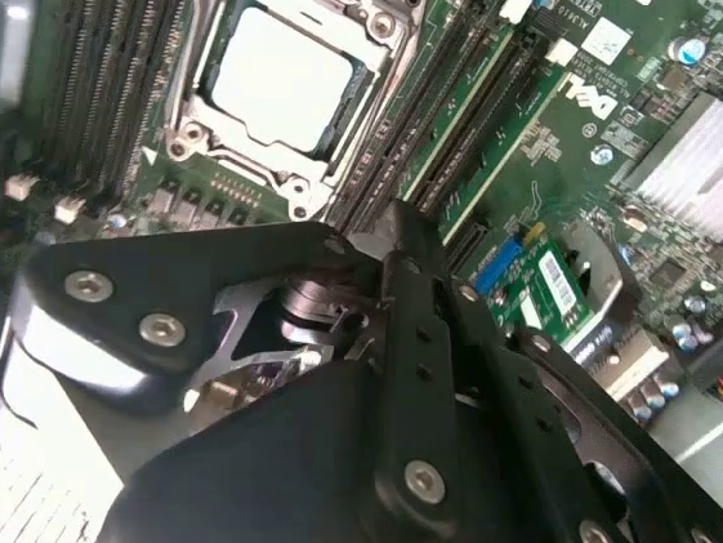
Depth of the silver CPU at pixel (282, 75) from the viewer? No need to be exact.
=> 7 in.
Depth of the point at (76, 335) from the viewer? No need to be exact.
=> 3 in.
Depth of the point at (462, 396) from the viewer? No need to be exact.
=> 4 in.
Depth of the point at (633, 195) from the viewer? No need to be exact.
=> 8 in.
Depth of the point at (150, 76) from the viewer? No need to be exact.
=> 8 in.
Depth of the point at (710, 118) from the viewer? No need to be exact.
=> 7 in.
